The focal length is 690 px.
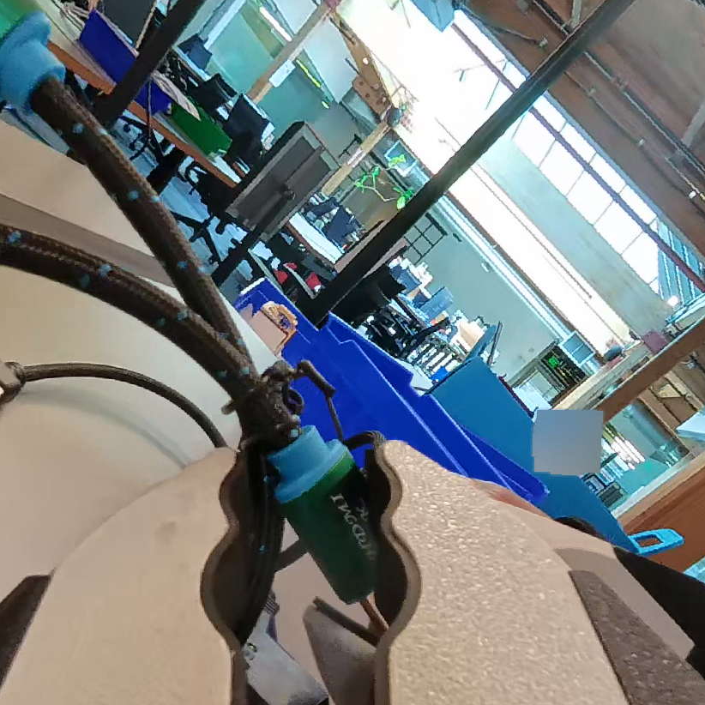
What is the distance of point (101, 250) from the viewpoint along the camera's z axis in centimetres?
60.6

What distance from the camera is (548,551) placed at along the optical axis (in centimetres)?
9.5

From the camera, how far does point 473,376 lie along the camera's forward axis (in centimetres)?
109.9

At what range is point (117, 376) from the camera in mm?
383

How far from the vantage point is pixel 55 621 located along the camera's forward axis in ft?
0.26

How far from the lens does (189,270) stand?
0.12 meters
